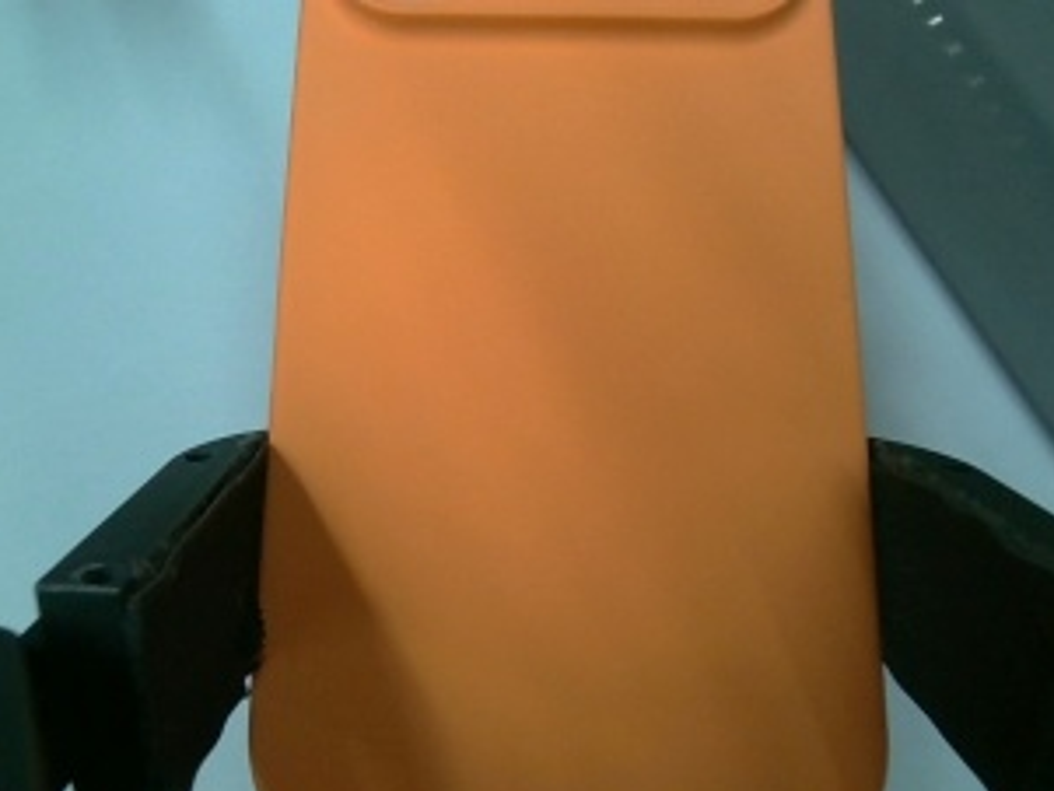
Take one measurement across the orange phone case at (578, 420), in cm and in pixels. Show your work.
Real size ≈ 6.3 cm
Edges: (274, 420), (859, 420)
Size in pixels = 859 - 274 = 585 px
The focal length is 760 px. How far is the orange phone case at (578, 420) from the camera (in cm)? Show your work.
Depth = focal length · real size / size in pixels = 760 · 6.3 / 585 = 8.2 cm
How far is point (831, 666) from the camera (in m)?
0.077
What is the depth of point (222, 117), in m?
0.181
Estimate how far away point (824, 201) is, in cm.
8.6
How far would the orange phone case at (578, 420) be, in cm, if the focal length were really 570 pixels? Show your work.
Depth = focal length · real size / size in pixels = 570 · 6.3 / 585 = 6.1 cm
